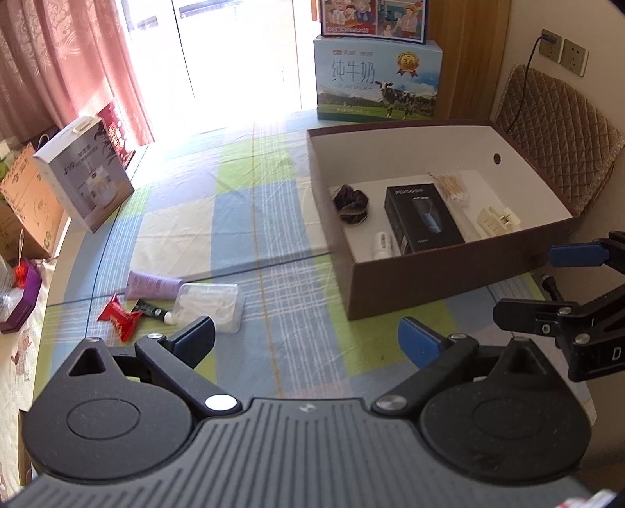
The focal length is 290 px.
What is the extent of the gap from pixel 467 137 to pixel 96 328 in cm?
69.2

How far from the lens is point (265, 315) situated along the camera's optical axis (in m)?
0.356

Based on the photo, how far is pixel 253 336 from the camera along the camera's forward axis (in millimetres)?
337

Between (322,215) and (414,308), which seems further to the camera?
(322,215)

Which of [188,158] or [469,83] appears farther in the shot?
[469,83]

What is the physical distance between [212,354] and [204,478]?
315mm

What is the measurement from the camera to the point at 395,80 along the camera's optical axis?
1.737 ft

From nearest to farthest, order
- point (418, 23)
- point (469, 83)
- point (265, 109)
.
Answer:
point (418, 23) → point (469, 83) → point (265, 109)

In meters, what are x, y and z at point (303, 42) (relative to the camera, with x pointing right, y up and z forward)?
(-0.018, 1.184, 1.368)

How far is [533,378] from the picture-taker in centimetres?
5.7

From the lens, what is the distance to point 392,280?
278 mm

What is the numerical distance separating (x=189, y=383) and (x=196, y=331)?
0.057 meters

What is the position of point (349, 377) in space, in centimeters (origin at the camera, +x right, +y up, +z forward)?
(4.7, -14.1, 29.7)

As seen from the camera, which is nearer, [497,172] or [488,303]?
[488,303]

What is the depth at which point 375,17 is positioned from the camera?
454 millimetres

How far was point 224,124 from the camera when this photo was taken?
681 mm

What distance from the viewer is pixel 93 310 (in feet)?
1.194

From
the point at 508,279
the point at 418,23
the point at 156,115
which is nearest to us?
the point at 508,279

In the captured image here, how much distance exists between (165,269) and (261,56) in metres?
1.520

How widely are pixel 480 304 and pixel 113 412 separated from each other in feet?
1.315

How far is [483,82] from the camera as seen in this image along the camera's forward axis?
2.341ft

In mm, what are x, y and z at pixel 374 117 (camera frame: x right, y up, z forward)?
(156, 305, 615)

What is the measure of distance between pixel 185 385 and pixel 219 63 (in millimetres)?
1773
